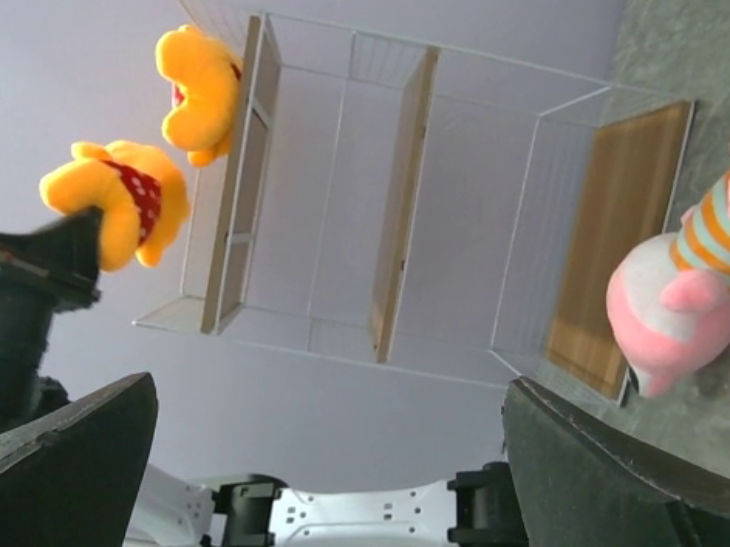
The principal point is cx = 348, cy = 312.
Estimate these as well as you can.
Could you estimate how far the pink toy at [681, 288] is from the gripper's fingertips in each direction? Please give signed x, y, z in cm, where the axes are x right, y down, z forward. [23.2, -3.4, 26.0]
